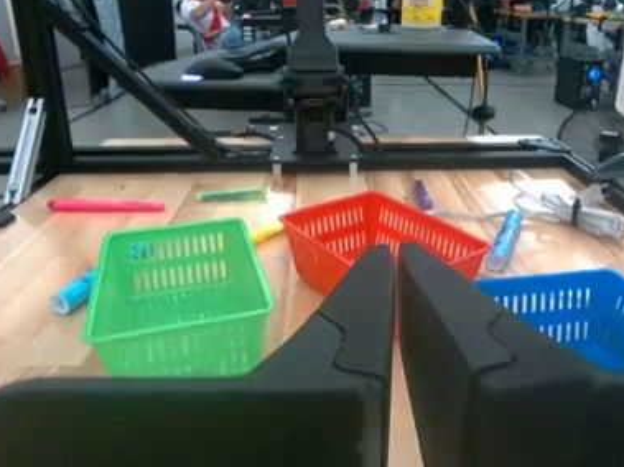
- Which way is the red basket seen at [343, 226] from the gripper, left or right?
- left
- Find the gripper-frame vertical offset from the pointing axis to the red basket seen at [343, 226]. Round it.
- down: 17 cm
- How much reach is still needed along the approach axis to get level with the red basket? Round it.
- 36 cm
